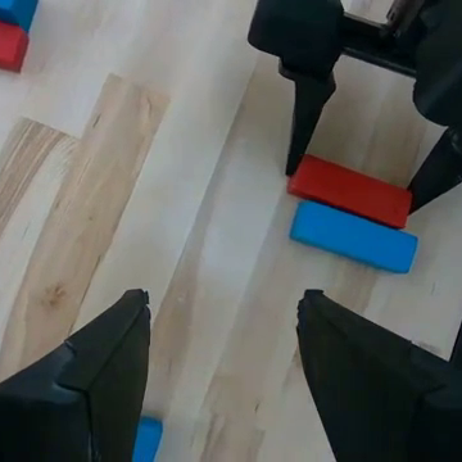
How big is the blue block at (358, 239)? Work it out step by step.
Real size ~ 7.8 cm
Edges: (294, 218), (413, 257)
Size in pixels = sqrt((413 - 294)**2 + (257 - 218)**2) = 125 px
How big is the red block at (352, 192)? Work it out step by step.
Real size ~ 7.5 cm
Edges: (295, 173), (408, 211)
Size in pixels = sqrt((408 - 295)**2 + (211 - 173)**2) = 119 px
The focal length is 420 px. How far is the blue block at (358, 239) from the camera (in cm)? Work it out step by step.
Depth = focal length * real size / size in pixels = 420 * 7.8 / 125 = 26.2 cm
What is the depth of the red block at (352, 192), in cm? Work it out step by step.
Depth = focal length * real size / size in pixels = 420 * 7.5 / 119 = 26.5 cm
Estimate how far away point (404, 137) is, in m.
0.28
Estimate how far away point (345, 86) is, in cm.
27.8
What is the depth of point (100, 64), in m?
0.27
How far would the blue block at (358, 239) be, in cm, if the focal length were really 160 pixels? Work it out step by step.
Depth = focal length * real size / size in pixels = 160 * 7.8 / 125 = 10.0 cm
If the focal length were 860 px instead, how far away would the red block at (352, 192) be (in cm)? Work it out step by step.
Depth = focal length * real size / size in pixels = 860 * 7.5 / 119 = 54.2 cm
